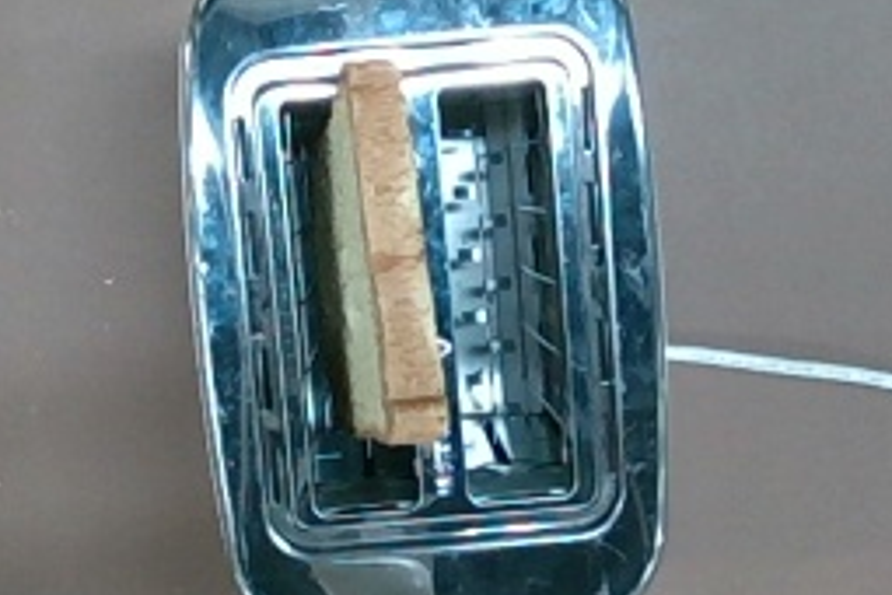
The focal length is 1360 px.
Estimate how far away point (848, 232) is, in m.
0.623
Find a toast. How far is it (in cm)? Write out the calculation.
Position in the image: (390, 250)
Opposite edges: (351, 61), (402, 446)
Apparent size = √((402 - 351)² + (446 - 61)²) = 388 px
Real size ≈ 10.8 cm
Depth = focal length × real size / apparent size = 1360 × 10.8 / 388 = 37.9 cm
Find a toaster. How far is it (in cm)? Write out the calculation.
Position in the image: (432, 589)
Opposite edges: (192, 317), (660, 289)
Apparent size = √((660 - 192)² + (317 - 289)²) = 469 px
Real size ≈ 15.6 cm
Depth = focal length × real size / apparent size = 1360 × 15.6 / 469 = 45.2 cm
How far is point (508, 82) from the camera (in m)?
0.441
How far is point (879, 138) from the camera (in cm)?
61.9
